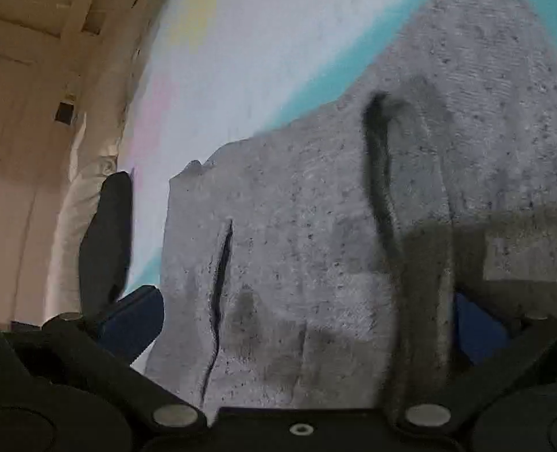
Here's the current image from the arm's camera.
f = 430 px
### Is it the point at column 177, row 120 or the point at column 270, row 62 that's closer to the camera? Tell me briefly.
The point at column 270, row 62, I think.

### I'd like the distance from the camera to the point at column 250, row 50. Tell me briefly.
Somewhere near 42.2 cm.

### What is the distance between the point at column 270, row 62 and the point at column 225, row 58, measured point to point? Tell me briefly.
My estimate is 13.4 cm.

